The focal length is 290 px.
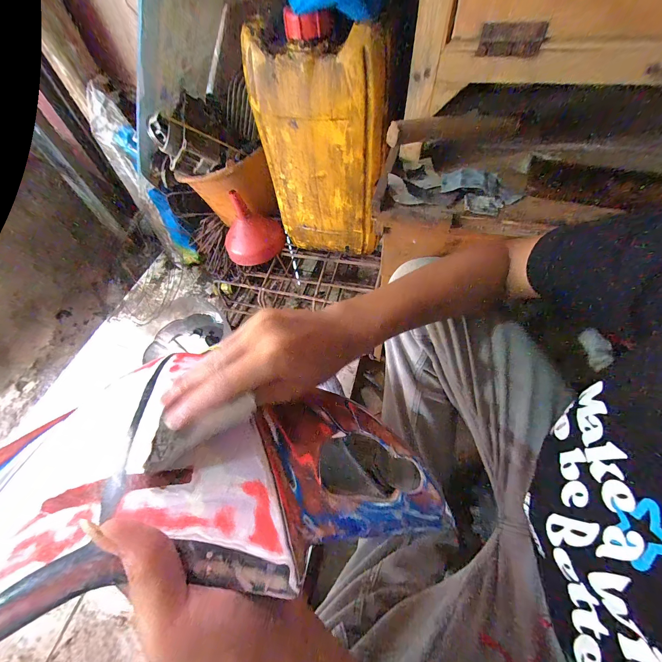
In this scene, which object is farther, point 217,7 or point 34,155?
point 34,155

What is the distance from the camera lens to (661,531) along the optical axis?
0.191m

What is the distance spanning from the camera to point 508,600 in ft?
0.925

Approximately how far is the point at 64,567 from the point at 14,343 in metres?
1.196

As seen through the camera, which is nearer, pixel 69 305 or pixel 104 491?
pixel 104 491

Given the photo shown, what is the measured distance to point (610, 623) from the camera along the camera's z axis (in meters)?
0.201

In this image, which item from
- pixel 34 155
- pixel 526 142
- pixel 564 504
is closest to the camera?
pixel 564 504

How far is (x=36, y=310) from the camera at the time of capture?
3.214 ft

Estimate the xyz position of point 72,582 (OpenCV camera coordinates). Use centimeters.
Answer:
(-12.5, 12.2, 14.0)

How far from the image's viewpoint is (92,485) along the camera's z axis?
0.173m

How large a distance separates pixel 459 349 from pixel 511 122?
0.306 metres

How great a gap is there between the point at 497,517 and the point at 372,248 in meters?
0.522

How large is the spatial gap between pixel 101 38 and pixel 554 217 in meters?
1.048

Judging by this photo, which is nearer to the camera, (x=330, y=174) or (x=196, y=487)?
(x=196, y=487)

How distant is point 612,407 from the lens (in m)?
0.233

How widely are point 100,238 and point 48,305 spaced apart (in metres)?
0.289

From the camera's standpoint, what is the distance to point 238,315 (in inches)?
33.28

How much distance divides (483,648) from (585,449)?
0.645ft

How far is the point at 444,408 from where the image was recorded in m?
0.436

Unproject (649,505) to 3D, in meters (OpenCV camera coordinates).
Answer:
(0.222, 0.122, 0.201)

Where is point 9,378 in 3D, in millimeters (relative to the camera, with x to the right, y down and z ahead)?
(-1003, 149, 900)

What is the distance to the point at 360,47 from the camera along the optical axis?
375 millimetres

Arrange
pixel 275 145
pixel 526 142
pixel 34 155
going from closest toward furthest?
1. pixel 526 142
2. pixel 275 145
3. pixel 34 155
